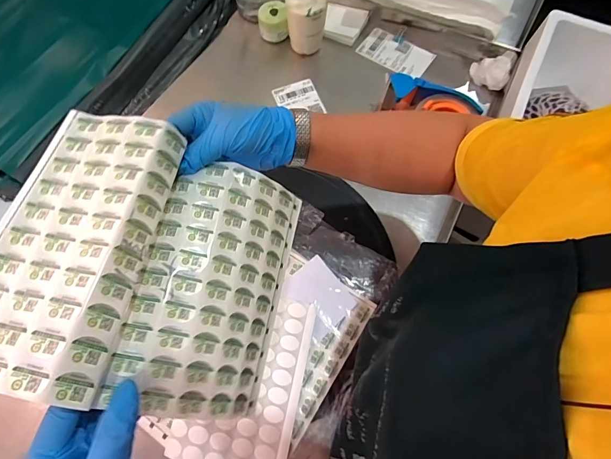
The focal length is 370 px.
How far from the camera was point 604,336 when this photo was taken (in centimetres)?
20.8

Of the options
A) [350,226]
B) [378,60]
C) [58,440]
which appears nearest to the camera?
[58,440]

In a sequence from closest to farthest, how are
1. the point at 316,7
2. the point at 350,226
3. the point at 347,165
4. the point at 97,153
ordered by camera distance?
the point at 97,153
the point at 347,165
the point at 350,226
the point at 316,7

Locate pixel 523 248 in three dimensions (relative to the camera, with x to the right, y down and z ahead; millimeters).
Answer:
(142, 12, 257)

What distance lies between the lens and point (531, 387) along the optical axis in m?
0.218

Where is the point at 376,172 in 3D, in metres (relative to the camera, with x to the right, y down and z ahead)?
(0.072, -0.058, 0.386)

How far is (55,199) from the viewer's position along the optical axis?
263 millimetres

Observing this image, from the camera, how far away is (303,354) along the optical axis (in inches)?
18.81

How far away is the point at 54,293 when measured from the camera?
229 mm

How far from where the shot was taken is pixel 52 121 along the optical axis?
0.623 m

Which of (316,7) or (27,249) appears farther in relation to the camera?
(316,7)

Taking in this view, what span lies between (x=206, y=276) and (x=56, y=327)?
107 mm

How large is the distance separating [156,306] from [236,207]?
0.344ft

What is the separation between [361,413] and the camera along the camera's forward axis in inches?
12.29

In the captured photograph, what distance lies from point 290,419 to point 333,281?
17.5 centimetres

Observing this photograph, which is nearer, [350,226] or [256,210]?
[256,210]

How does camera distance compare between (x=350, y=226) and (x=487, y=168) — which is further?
(x=350, y=226)

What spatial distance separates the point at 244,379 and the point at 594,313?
0.245m

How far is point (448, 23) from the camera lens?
0.678 metres

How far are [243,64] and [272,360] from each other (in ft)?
1.830

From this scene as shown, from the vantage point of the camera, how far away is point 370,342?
37.8 centimetres

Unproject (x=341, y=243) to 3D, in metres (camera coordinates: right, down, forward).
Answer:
(0.049, 0.020, 0.530)

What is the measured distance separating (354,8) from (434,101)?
28.6cm
